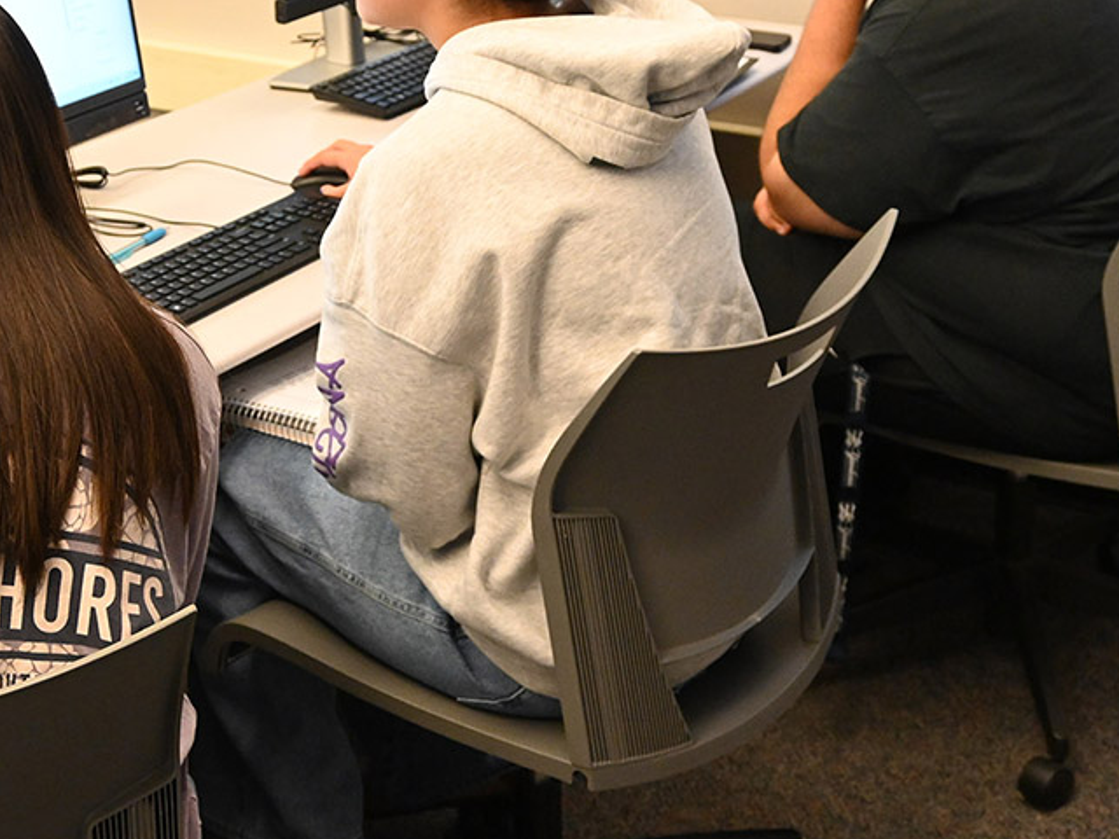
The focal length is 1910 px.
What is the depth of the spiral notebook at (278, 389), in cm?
199.0
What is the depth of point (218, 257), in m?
2.154
